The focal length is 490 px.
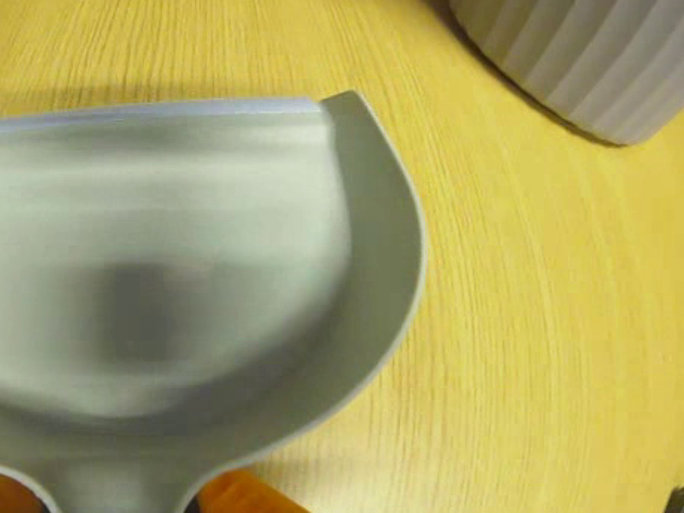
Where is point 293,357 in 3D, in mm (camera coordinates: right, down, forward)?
(-15, 39, 162)

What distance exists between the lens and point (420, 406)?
181 mm

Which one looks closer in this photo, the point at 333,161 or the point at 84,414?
the point at 84,414

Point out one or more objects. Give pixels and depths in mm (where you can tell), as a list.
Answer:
- garbage bin [583, 2]
- desktop [533, 323]
- dustpan [124, 272]: 154 mm

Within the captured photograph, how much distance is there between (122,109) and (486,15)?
23.0 centimetres

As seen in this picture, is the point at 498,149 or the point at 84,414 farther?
the point at 498,149

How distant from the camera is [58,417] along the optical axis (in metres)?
0.126

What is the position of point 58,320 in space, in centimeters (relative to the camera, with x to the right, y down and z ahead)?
(-9.5, 2.6, 14.1)

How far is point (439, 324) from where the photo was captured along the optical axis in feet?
0.647

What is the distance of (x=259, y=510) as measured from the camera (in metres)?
0.101

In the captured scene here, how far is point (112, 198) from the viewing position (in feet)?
0.520

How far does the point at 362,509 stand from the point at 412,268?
100 mm

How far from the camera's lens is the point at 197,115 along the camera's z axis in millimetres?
170

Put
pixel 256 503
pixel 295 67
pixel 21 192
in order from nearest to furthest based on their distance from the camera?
pixel 256 503, pixel 21 192, pixel 295 67

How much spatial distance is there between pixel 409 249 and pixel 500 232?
88mm

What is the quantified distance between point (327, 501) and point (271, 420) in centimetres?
5.4

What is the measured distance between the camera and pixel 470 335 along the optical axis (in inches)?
7.87

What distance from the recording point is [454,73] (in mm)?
270
